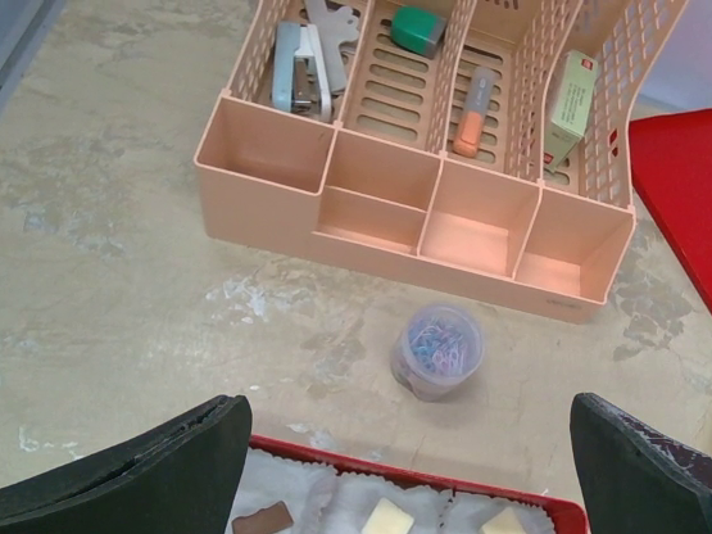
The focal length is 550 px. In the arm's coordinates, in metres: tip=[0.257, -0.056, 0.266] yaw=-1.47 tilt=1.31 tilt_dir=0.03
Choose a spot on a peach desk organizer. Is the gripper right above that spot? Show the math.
Peach desk organizer: at (350, 193)
Spot straight below the gripper: (327, 515)
Error right in the image: about -0.006 m (measured in the arm's xy plane; from this camera angle, the point appears right of the landing spot)
Error up in the image: about 0.220 m
Image right, in the arm's axes = (cos(yaw), sin(yaw)) = (cos(-1.47), sin(-1.47)) = (0.101, -0.995)
Image up, in the arm's axes = (-sin(yaw), cos(yaw)) = (0.995, 0.101)
Move = error right * image right + error up * image up = -0.006 * (0.101, -0.995) + 0.220 * (0.995, 0.101) = (0.218, 0.028) m
New position = tip + move = (0.257, -0.056) + (0.218, 0.028) = (0.475, -0.028) m
Length of the move = sqrt(0.218^2 + 0.028^2) = 0.220 m
Lined up (within 0.02 m)? 0.220 >= 0.02, so no
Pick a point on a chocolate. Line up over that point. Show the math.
Chocolate: at (253, 526)
Spot straight below the gripper: (327, 515)
Error right in the image: about -0.044 m
Error up in the image: about -0.009 m
Image right, in the arm's axes = (cos(yaw), sin(yaw)) = (cos(-1.47), sin(-1.47)) = (0.101, -0.995)
Image up, in the arm's axes = (-sin(yaw), cos(yaw)) = (0.995, 0.101)
Move = error right * image right + error up * image up = -0.044 * (0.101, -0.995) + (-0.009) * (0.995, 0.101) = (-0.013, 0.043) m
New position = tip + move = (0.257, -0.056) + (-0.013, 0.043) = (0.244, -0.013) m
Length of the move = sqrt((-0.013)^2 + 0.043^2) = 0.045 m
Lined up already (within 0.02 m)? 0.045 >= 0.02, so no
